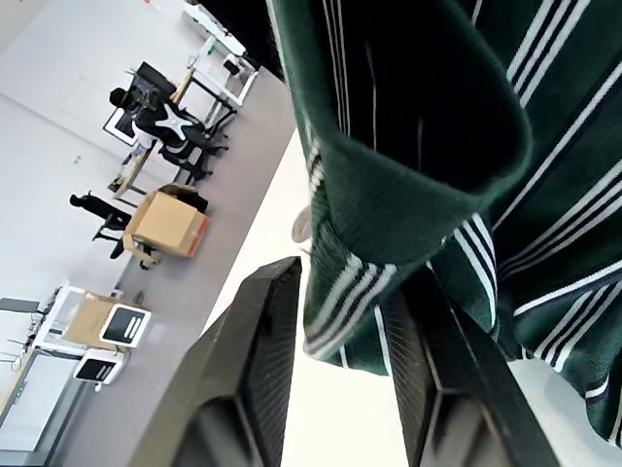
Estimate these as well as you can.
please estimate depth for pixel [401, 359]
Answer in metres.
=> 0.068m, roughly.
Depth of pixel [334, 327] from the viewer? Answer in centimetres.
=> 7.4cm, roughly.
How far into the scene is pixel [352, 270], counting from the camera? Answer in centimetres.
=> Depth: 6.0cm.
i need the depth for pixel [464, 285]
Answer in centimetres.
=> Approximately 8.5cm.
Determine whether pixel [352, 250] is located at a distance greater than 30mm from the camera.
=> yes
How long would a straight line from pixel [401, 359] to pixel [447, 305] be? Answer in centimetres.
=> They're about 1.6cm apart.
